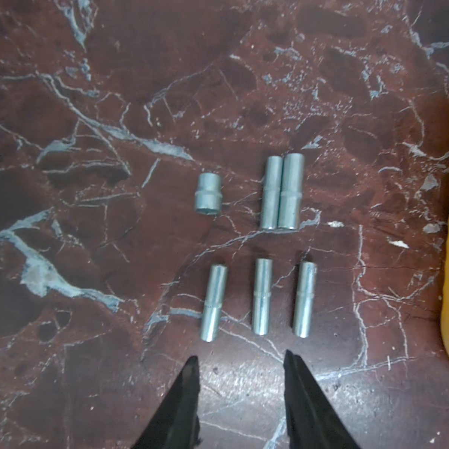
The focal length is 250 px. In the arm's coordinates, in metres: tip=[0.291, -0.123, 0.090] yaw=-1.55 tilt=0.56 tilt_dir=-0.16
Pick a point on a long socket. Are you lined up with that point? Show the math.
Long socket: at (217, 273)
Going straight down, the gripper lands at: (230, 312)
Offset right in the image ≈ -0.008 m
Offset up in the image ≈ 0.025 m
Image right, in the arm's axes = (cos(yaw), sin(yaw)) = (cos(-1.55), sin(-1.55)) = (0.021, -1.000)
Image up, in the arm's axes = (-sin(yaw), cos(yaw)) = (1.000, 0.021)
Move = offset right × image right + offset up × image up = -0.008 × (0.021, -1.000) + 0.025 × (1.000, 0.021) = (0.025, 0.009) m
Goal = tip + move = (0.291, -0.123) + (0.025, 0.009) = (0.316, -0.114) m
Length of the move = √(0.025² + 0.009²) = 0.027 m
Lined up (within 0.02 m)? 0.027 ≥ 0.02, so no
